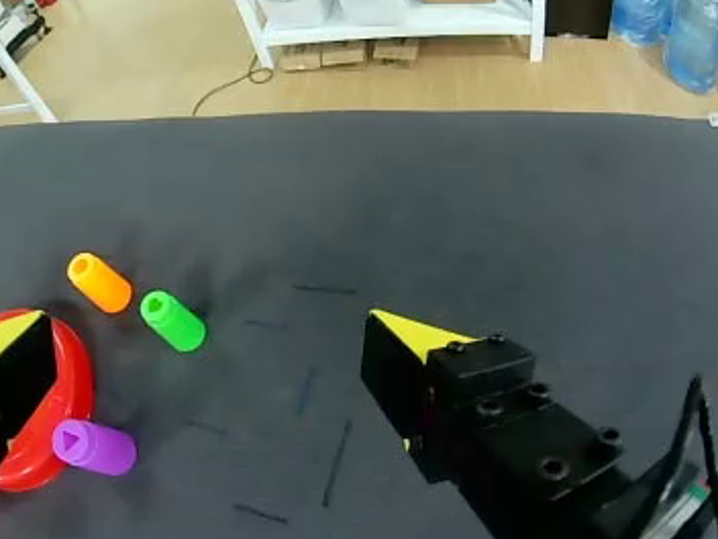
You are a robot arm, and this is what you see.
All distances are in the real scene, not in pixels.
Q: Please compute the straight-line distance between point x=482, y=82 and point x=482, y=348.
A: 58 in
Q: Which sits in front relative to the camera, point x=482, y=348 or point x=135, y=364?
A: point x=482, y=348
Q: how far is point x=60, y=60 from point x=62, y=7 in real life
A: 53 in
